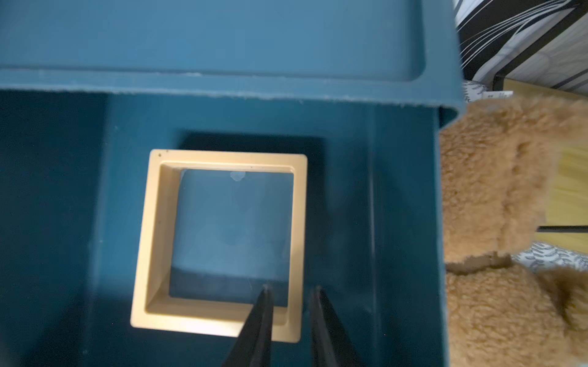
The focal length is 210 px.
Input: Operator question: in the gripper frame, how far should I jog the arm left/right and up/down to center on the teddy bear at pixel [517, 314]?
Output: 167 mm right; 60 mm down
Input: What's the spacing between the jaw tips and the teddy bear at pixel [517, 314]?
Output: Approx. 180 mm
